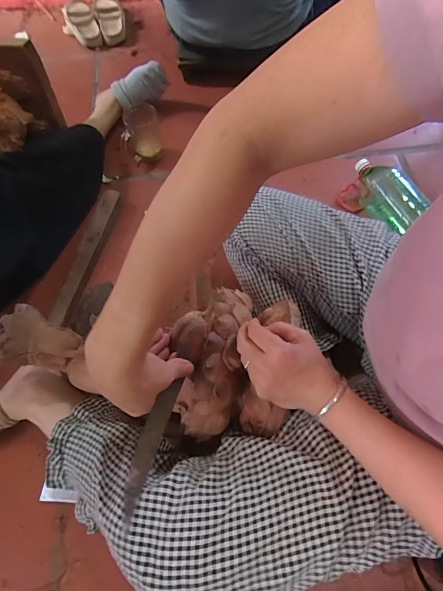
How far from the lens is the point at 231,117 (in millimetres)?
239

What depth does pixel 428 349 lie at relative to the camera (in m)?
0.281

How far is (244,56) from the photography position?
88.0 cm

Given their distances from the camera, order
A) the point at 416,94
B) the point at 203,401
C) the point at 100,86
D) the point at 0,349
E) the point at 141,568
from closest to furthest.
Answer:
the point at 416,94 → the point at 141,568 → the point at 203,401 → the point at 0,349 → the point at 100,86

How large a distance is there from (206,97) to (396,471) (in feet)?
3.276

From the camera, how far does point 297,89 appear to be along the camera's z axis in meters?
0.209

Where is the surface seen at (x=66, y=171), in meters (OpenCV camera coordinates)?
(-0.328, -0.263, 0.740)

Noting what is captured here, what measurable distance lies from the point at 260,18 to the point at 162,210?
759mm

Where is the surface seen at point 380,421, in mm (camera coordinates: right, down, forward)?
(162, 127, 351)

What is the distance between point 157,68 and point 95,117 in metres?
0.192

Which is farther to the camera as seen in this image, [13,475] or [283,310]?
[13,475]

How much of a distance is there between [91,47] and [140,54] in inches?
5.84

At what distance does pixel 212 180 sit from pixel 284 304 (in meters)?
0.289

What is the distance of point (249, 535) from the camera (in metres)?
0.340

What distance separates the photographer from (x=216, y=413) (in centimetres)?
42.7

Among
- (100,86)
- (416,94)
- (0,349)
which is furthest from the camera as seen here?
(100,86)

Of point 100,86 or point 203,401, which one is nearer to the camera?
point 203,401

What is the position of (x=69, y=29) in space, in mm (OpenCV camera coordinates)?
(-452, -794, 1032)

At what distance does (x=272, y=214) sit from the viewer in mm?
568

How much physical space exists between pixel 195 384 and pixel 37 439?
1.205 feet

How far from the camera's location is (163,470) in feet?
1.416

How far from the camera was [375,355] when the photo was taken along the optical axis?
0.393m

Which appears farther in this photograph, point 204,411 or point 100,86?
point 100,86
